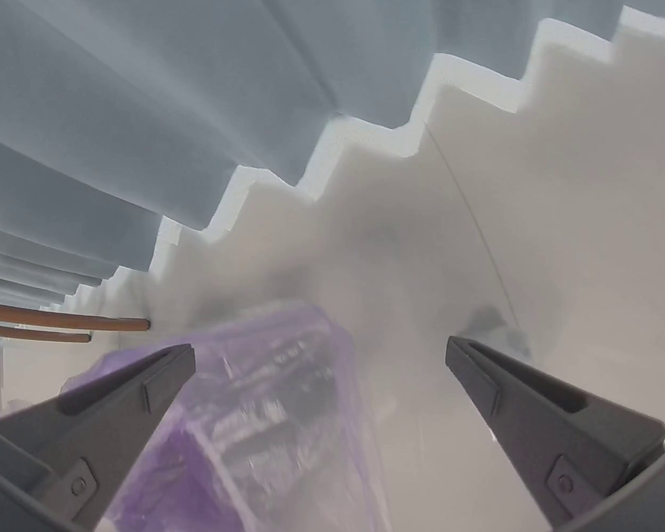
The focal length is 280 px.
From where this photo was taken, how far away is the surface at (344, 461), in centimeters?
It's 32.5 cm away.
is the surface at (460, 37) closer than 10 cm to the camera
no
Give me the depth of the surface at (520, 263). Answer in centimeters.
Around 28.7 cm.
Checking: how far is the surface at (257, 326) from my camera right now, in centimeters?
It's about 41.0 cm away.
